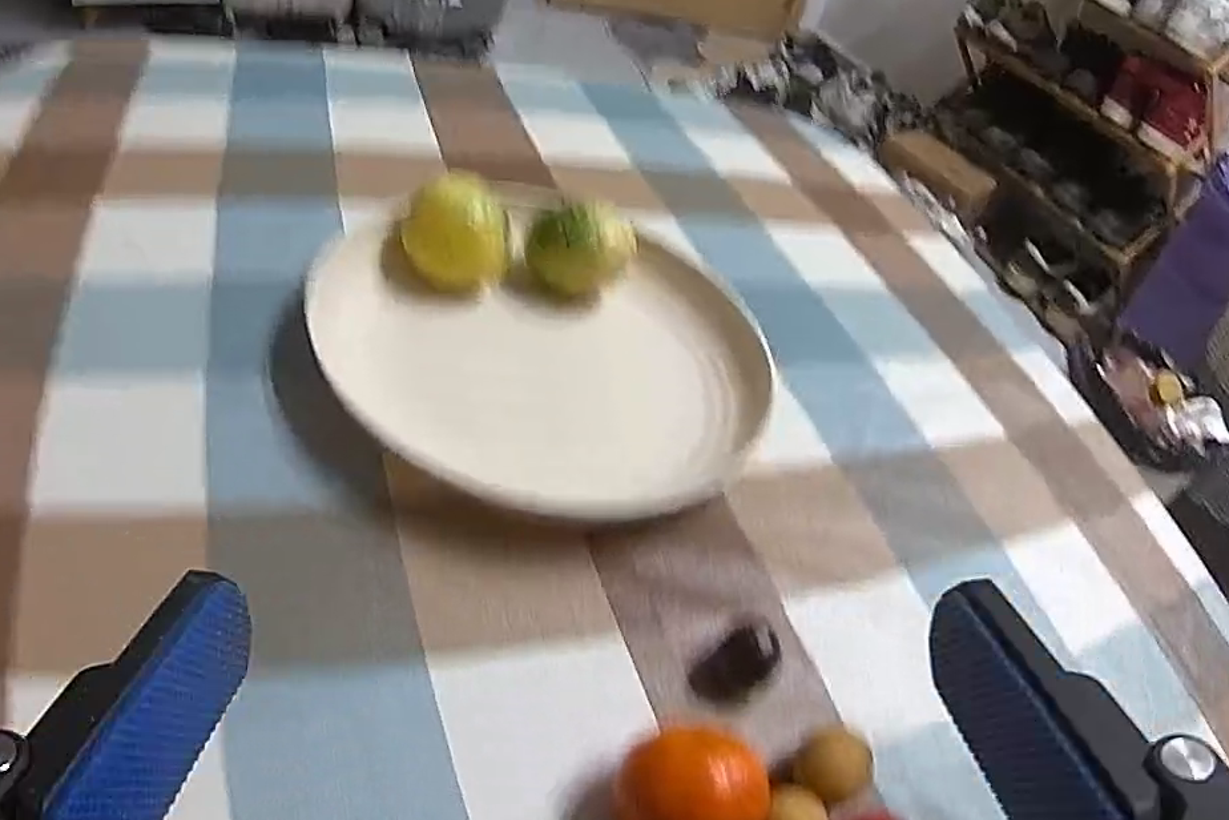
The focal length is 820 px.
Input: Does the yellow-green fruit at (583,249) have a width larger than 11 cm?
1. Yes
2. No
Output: 2
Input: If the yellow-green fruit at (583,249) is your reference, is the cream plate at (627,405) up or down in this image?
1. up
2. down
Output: 2
